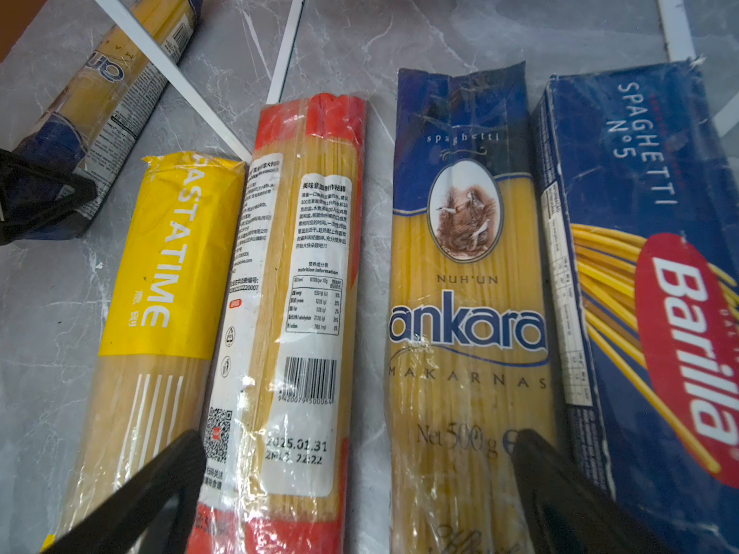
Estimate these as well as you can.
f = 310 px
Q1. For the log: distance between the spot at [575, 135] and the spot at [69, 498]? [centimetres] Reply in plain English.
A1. Measured point to point, the spot at [575, 135] and the spot at [69, 498] are 32.0 cm apart.

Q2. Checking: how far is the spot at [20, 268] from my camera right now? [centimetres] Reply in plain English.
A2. The distance from the camera to the spot at [20, 268] comes out to 29.0 cm.

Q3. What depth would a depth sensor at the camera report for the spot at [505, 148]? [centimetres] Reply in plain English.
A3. From where the picture was taken, the spot at [505, 148] is about 17.3 cm away.

